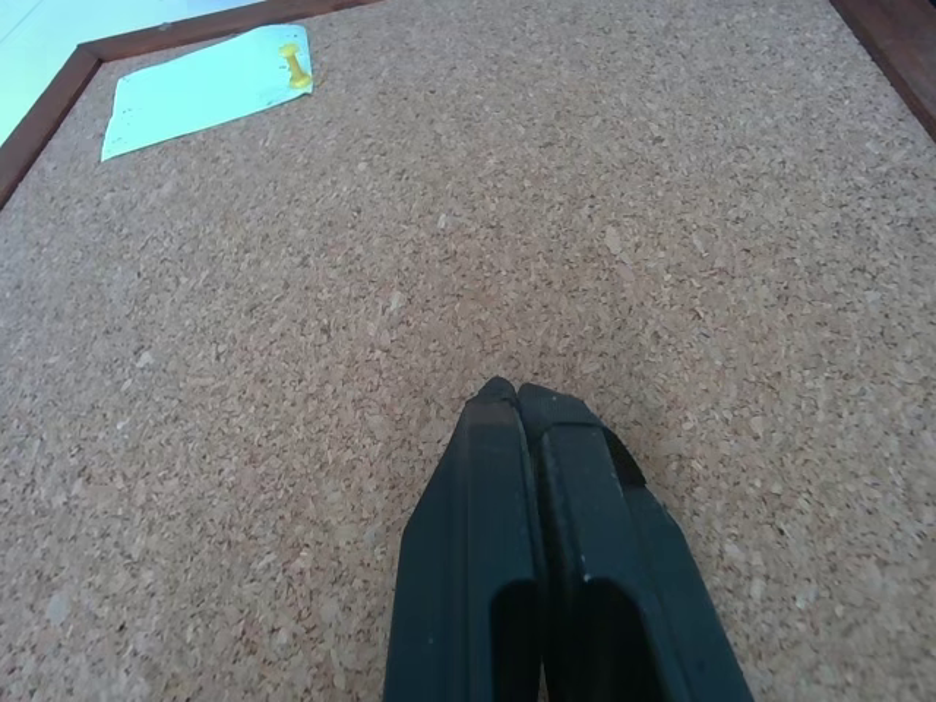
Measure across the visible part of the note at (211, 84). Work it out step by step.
Physical size ≈ 7.7 cm
Endpoints: (110, 119), (309, 52)
Size in pixels = √((309 - 110)² + (119 - 52)²) = 210 px
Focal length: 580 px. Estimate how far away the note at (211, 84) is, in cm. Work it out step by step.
Depth = focal length · physical size / size in pixels = 580 · 7.7 / 210 = 21.3 cm
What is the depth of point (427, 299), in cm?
12.7
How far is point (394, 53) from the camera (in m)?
0.19
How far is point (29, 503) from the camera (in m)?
0.12
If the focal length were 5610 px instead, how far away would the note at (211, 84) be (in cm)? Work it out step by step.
Depth = focal length · physical size / size in pixels = 5610 · 7.7 / 210 = 205.7 cm
